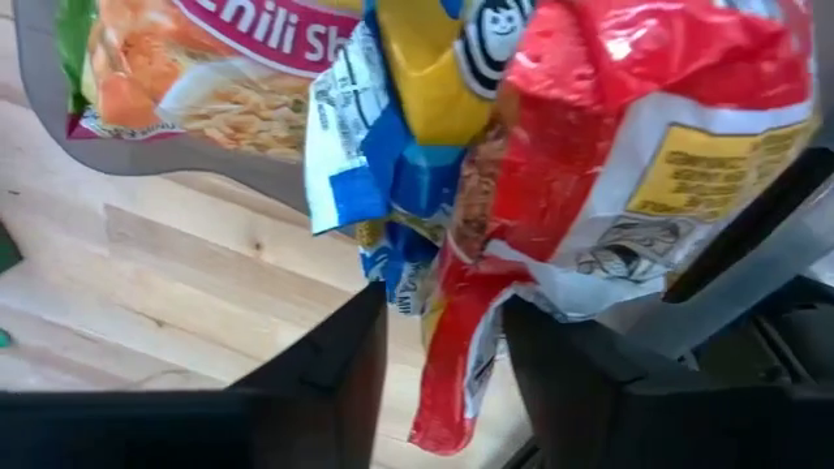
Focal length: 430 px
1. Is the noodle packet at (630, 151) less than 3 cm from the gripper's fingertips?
no
